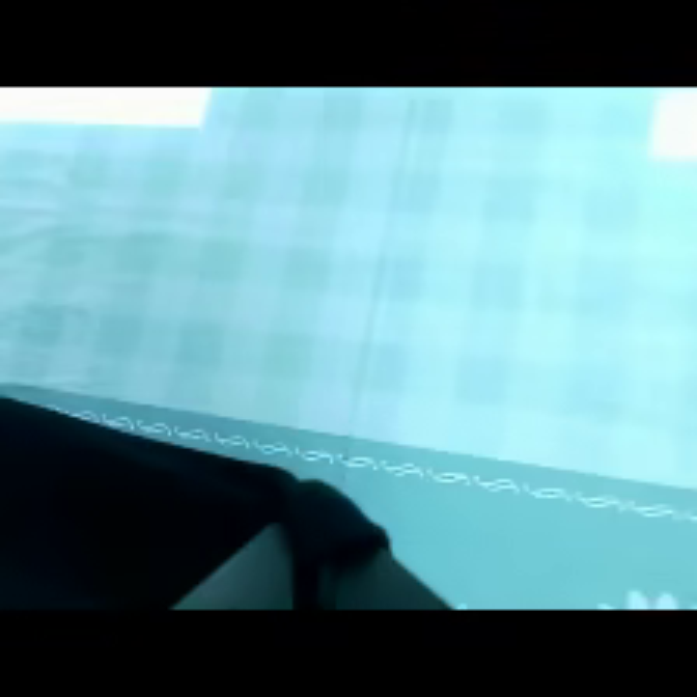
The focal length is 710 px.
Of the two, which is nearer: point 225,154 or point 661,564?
point 661,564

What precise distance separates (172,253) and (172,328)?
74 mm

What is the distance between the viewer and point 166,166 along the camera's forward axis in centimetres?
68.1

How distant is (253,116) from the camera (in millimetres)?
676

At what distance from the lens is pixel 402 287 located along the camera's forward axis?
595 mm

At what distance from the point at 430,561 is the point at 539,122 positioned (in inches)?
14.90

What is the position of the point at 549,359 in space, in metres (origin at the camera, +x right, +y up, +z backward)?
(0.190, 0.022, -0.550)

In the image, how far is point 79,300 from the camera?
0.653m

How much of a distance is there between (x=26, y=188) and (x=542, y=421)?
53.1 cm

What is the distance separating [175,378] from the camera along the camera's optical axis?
0.613 m

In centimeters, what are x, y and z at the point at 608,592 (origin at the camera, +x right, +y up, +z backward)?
(20.7, -13.9, -48.5)

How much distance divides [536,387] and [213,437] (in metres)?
0.262

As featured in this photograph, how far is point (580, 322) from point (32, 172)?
1.745 feet

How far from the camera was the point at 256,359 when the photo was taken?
602 millimetres

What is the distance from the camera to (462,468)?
536mm

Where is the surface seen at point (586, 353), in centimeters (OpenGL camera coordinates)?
(21.7, 2.6, -54.5)

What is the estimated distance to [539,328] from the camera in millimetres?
559

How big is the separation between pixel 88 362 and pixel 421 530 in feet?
1.048

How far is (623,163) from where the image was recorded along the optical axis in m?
0.580
